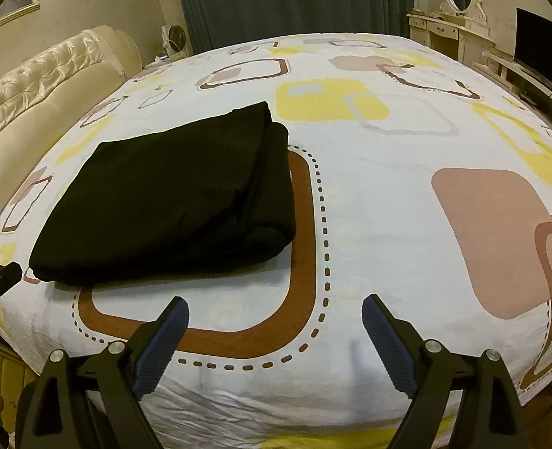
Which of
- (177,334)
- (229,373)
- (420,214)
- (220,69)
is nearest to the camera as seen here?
(177,334)

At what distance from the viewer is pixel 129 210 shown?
0.182m

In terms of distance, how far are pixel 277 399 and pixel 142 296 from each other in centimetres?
13.6

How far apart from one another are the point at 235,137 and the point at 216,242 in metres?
0.109

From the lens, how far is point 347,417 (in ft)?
0.331

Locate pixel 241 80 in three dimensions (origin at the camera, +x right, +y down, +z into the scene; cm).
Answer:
(-8.5, -35.9, 51.3)

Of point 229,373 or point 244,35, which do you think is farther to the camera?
point 244,35

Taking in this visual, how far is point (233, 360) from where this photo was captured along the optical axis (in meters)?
0.135

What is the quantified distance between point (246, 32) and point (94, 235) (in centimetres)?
302.3

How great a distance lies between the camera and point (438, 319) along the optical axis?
0.415ft

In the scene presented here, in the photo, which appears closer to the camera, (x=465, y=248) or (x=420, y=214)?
(x=465, y=248)

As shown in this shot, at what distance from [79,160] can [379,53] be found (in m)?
0.991

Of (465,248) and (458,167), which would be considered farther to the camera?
(458,167)

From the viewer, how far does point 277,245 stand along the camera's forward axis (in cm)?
15.5

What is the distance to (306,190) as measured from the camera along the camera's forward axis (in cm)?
22.4

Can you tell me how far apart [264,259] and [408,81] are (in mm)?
525

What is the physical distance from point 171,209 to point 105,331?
0.416 ft

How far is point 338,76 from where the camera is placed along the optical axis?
448 mm

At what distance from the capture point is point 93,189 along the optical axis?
0.217 meters

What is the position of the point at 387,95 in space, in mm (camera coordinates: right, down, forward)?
(204, -239, 355)

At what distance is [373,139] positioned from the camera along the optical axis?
0.266m

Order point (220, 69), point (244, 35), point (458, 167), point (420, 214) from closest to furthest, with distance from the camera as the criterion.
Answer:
point (420, 214), point (458, 167), point (220, 69), point (244, 35)

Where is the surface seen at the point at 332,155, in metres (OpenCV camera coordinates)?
(0.063, -0.077, 0.254)
